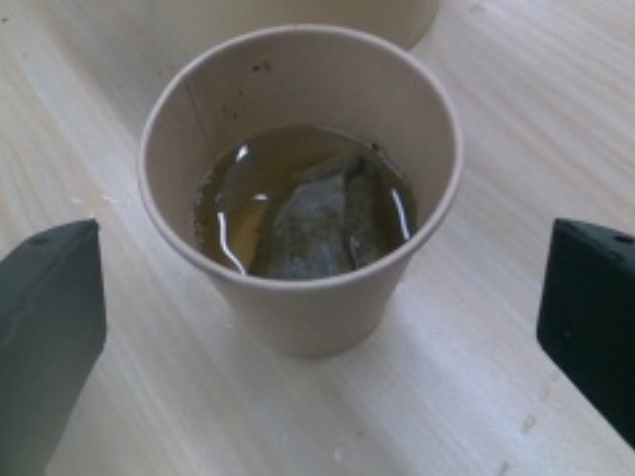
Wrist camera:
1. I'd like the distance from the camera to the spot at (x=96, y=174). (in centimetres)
22.7
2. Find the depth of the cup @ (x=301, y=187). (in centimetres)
16.5
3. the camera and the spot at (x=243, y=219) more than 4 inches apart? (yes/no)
Yes.
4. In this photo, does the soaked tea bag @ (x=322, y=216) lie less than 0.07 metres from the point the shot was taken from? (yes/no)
No.
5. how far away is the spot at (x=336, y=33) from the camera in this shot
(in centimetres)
14.6
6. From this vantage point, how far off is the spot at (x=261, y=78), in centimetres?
15.5
